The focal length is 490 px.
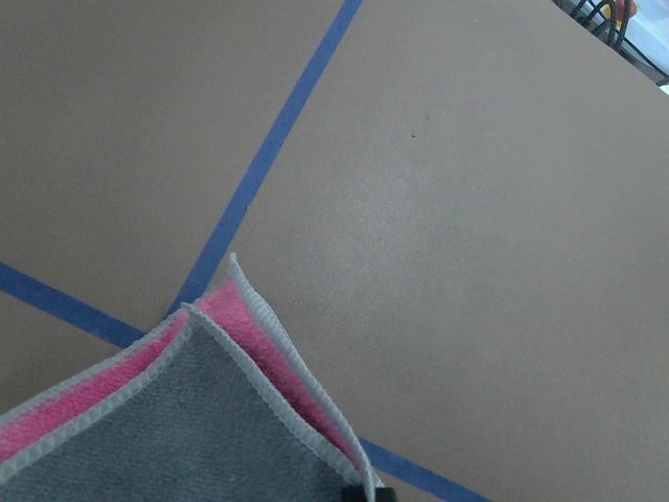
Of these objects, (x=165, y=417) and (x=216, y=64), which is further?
(x=216, y=64)

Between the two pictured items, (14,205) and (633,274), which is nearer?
(14,205)

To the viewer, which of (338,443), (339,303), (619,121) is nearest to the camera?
(338,443)

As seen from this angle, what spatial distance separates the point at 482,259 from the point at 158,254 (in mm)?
188

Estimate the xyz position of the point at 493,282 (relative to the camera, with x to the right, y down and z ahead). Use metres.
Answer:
(0.098, 0.018, 0.298)

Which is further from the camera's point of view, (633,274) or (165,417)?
(633,274)

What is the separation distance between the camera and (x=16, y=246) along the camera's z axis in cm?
20.7

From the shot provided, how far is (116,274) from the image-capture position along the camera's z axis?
21.8 centimetres

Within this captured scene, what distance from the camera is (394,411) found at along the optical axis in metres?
0.249

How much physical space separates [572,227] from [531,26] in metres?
0.171

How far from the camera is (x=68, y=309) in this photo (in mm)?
207

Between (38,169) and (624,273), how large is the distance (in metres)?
0.366

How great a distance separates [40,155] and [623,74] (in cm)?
44.5

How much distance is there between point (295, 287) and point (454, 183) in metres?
0.130

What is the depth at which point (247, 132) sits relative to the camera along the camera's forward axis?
0.868 ft

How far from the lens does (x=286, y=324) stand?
0.790 ft

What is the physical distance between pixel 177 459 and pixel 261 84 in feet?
0.652

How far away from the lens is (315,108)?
28.6 cm

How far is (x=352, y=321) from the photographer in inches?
10.02

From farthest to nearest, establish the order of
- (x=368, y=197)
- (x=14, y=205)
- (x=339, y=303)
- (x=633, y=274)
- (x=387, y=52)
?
(x=633, y=274), (x=387, y=52), (x=368, y=197), (x=339, y=303), (x=14, y=205)

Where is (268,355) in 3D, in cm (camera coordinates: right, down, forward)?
(-2.8, 4.2, 20.1)

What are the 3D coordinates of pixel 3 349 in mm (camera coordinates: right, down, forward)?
(-132, 39, 193)

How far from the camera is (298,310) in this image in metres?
0.245
